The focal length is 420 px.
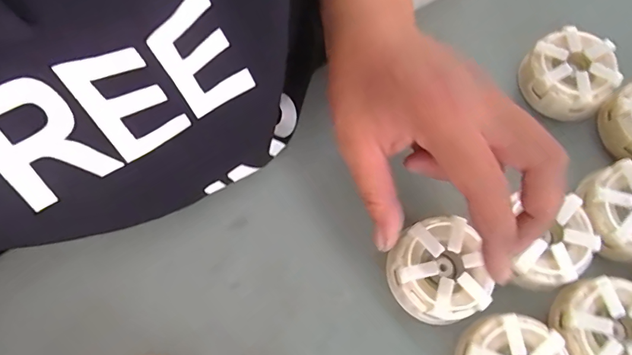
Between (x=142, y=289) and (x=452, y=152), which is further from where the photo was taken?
(x=142, y=289)

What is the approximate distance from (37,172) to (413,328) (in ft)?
0.71

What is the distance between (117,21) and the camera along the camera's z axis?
18.6 cm

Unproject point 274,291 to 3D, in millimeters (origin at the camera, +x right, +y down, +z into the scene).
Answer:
(-26, 74, 264)

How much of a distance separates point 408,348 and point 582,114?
204 millimetres

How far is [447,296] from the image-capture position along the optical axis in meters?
0.23

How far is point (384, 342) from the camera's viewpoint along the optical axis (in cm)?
25.0

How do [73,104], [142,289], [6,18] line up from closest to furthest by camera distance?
[6,18] < [73,104] < [142,289]

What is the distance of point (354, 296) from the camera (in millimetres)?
258

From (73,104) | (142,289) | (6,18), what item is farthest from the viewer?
(142,289)

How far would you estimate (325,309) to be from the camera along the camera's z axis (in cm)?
25.9

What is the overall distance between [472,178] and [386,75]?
6.6 cm

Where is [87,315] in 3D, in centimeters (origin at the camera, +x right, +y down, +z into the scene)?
(-13.8, 8.5, 25.8)

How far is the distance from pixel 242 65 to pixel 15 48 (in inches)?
3.77

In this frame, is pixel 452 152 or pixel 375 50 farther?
pixel 375 50

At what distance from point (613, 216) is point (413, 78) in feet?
0.52

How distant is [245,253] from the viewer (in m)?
0.28

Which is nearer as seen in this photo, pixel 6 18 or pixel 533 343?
pixel 6 18

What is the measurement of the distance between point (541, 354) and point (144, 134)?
0.819ft

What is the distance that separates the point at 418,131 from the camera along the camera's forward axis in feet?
0.65

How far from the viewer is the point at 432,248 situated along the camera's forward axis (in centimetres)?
23.7

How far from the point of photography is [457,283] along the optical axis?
23.1 cm

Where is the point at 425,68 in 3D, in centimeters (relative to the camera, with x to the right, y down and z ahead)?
(5.4, -5.2, 20.2)
